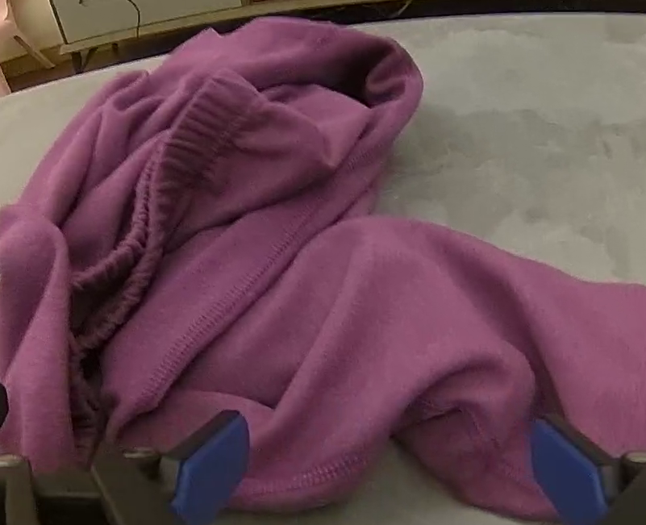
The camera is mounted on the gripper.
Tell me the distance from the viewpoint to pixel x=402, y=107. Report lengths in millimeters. 341 mm.
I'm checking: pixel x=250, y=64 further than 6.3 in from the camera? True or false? True.
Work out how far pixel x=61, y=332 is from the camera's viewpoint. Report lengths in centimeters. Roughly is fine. 22 cm.
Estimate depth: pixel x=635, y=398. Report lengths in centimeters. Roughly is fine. 21 cm.
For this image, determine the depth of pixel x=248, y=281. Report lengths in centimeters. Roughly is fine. 27 cm.
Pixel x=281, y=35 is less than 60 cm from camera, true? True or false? True.
